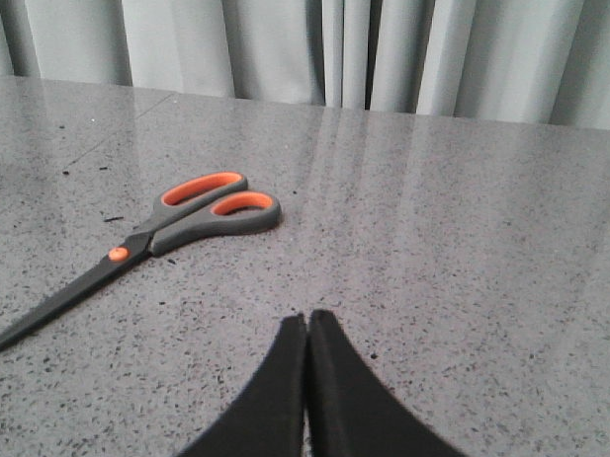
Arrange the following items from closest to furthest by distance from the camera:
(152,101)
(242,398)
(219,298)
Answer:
1. (242,398)
2. (219,298)
3. (152,101)

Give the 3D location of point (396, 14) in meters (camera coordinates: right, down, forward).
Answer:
(0.108, -0.252, 0.566)

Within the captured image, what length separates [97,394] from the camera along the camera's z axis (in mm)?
196

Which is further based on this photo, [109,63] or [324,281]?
[109,63]

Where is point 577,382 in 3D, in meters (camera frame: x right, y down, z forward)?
(0.120, 0.068, 0.214)

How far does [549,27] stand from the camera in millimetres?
538

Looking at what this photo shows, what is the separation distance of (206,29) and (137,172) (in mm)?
270

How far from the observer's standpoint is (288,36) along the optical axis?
1.972ft

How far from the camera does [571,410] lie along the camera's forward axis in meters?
0.201

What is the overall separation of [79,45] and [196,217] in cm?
42.1

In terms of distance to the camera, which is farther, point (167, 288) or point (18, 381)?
point (167, 288)

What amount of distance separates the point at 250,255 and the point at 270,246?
16 mm

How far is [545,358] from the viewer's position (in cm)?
22.6

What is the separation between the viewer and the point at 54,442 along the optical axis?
0.579 ft

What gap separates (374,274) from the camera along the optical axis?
0.913 feet

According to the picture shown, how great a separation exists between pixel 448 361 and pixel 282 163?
24.7cm

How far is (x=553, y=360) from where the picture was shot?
0.739 feet

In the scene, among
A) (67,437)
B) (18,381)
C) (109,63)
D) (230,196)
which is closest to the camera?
(67,437)

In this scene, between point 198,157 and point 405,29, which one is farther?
point 405,29

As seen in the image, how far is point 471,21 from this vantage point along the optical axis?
0.560 meters

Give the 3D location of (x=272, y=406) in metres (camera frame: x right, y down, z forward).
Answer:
(-0.005, 0.027, 0.076)

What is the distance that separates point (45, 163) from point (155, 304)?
215 millimetres

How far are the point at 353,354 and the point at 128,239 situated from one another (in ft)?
0.735
